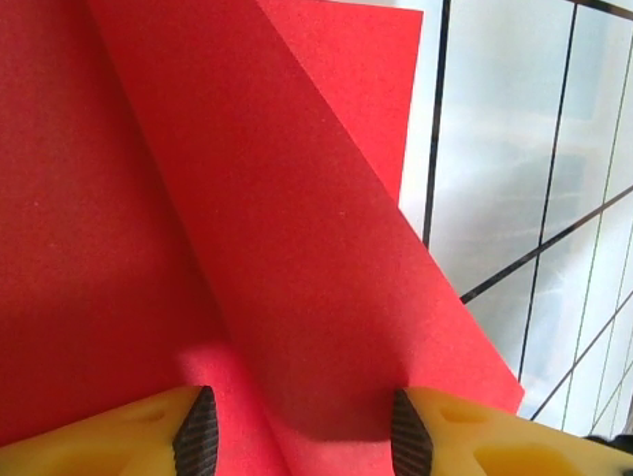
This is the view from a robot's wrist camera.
Query: Which of these is closer to the viewer: the spot at pixel (594, 73) or the spot at pixel (280, 141)?
Result: spot at pixel (280, 141)
Query: Which of these is closer to the viewer: the spot at pixel (457, 6) or the spot at pixel (60, 255)?
Result: spot at pixel (60, 255)
Query: What is the depth value of the spot at pixel (185, 402) in inches? Number only.
Result: 3.3
Query: What's the z-distance of the spot at pixel (313, 204) from the camera in inches? Number only.
Result: 3.2
Query: How far is it from the spot at pixel (594, 73) over to the spot at pixel (280, 141) in inches? Number only.
Result: 8.4
Query: What depth does the camera see the spot at pixel (79, 103) at in inches? Number only.
Result: 2.7
Query: How far is the spot at pixel (457, 6) located from the spot at pixel (185, 402) in inches? Number only.
Result: 4.5
